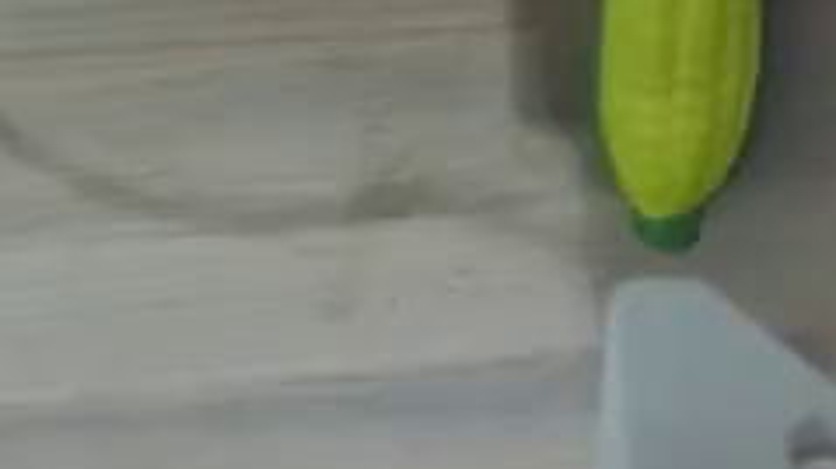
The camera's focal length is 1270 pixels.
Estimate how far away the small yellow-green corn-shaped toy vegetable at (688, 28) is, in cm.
25.4
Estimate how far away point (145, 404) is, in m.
0.314
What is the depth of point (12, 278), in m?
0.299
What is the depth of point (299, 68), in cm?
28.0
